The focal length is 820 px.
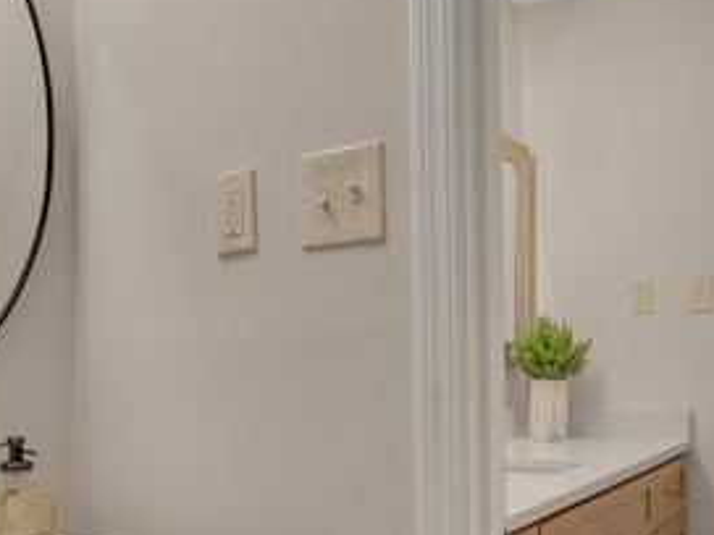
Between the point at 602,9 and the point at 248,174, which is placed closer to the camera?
the point at 248,174

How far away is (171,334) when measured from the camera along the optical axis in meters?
1.32

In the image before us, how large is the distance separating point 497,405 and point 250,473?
39cm

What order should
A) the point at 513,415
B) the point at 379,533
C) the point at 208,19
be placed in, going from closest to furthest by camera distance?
the point at 379,533, the point at 208,19, the point at 513,415

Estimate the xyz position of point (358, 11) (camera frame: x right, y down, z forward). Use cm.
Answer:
(0, -35, 117)

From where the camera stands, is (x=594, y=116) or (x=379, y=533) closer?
(x=379, y=533)

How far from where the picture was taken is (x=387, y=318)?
3.62 feet

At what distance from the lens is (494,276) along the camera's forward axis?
1113 millimetres

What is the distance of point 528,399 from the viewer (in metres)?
2.95

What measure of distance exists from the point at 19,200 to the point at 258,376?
0.52 m

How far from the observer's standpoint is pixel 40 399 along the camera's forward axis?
1.40m

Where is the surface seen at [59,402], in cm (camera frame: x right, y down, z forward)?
(-53, 24, 143)

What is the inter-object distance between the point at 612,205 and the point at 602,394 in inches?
26.1

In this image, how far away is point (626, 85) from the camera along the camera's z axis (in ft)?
9.66

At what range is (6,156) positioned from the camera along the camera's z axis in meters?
1.37

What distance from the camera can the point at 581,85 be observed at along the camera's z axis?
9.94 ft

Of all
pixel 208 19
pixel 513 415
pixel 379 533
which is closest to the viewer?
pixel 379 533

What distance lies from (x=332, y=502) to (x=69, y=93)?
0.88m

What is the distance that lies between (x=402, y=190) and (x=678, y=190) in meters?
1.98

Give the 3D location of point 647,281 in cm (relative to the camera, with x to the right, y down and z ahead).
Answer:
(99, 6, 283)

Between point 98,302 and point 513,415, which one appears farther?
point 513,415

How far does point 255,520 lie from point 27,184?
0.68 meters

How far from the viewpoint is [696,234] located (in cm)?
275
